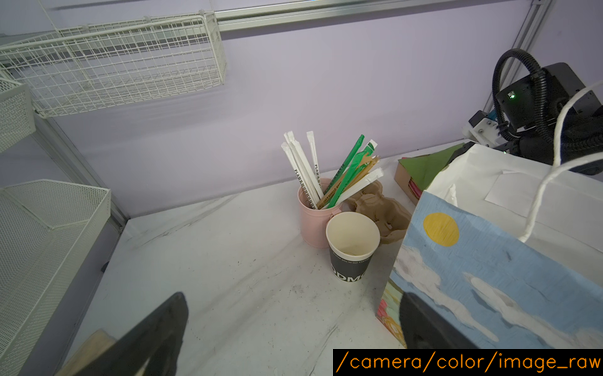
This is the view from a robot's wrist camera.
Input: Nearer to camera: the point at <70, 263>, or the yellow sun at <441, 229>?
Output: yellow sun at <441, 229>
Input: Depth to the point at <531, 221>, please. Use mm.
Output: 148
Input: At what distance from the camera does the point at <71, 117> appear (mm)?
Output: 458
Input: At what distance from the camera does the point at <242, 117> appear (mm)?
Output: 539
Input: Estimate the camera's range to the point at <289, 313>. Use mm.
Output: 377
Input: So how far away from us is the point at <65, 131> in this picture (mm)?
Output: 470
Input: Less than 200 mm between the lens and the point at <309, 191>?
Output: No
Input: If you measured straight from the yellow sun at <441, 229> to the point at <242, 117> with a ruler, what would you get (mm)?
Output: 481
